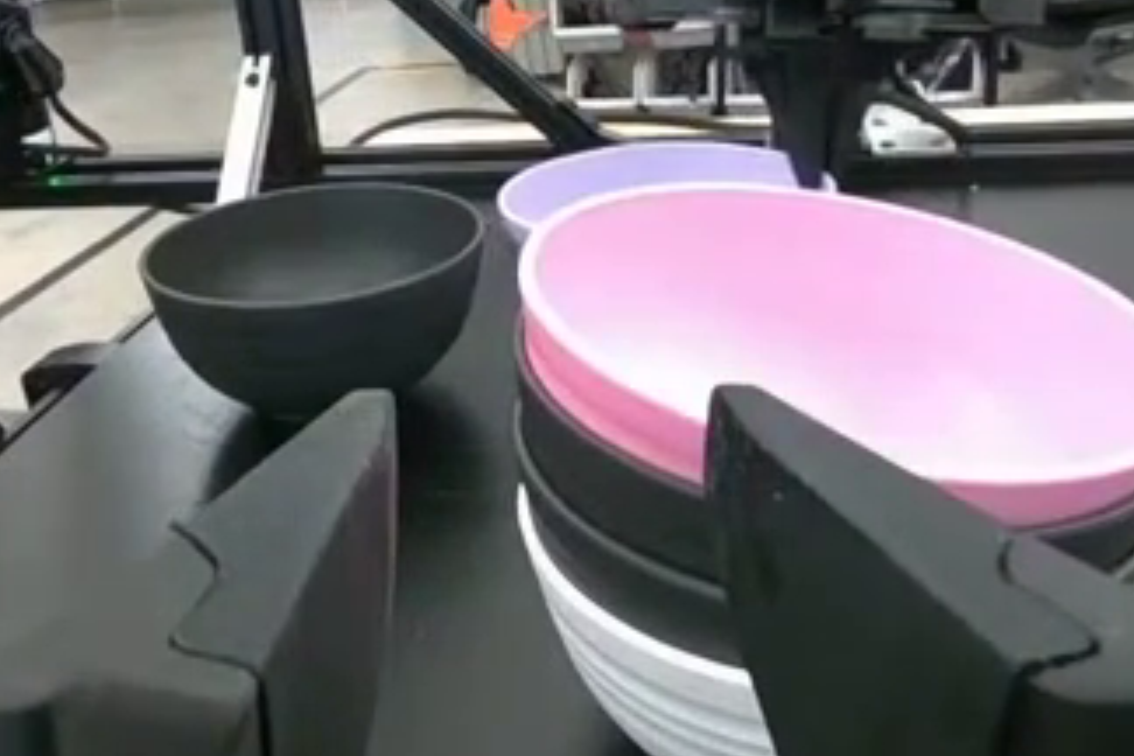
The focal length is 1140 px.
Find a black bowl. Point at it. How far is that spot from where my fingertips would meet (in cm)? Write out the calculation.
Where the fingertips would meet: at (548, 436), depth ≈ 10.9 cm
Black bowl: at (260, 323), depth ≈ 42.9 cm
Forward = object depth − fingertip depth = 42.9 − 10.9 = 32.0 cm
Right of the fingertips ≈ -7.8 cm
Down from the fingertips ≈ 1.2 cm
Total distance = √(forward² + right² + down²) = √(32.0² + (-7.8)² + 1.2²) = 33.0 cm
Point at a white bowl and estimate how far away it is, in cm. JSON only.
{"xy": [680, 701], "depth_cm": 23.2}
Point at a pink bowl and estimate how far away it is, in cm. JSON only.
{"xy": [918, 327], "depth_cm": 31.0}
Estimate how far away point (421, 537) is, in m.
0.40
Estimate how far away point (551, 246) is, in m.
0.28
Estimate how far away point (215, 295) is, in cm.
52.1
